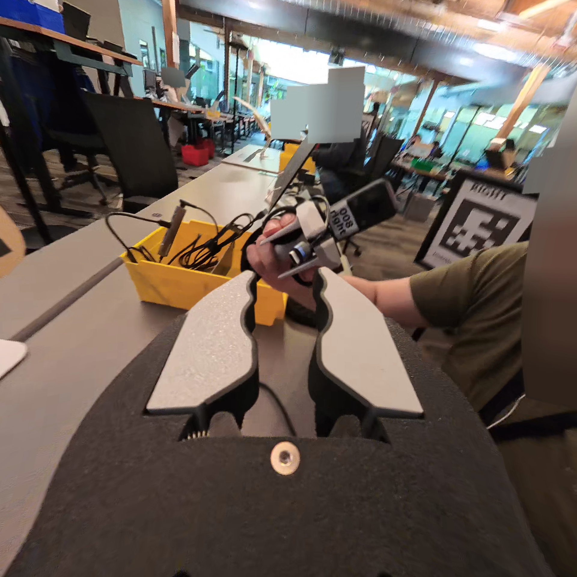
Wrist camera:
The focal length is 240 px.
The gray table at <78, 328> sits 1.3 ft from the camera.
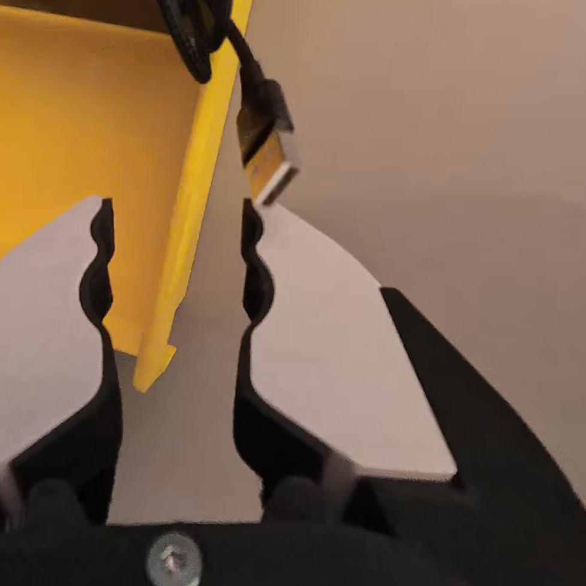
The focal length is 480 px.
The spot at pixel <529, 378> sits 0.9 ft from the camera.
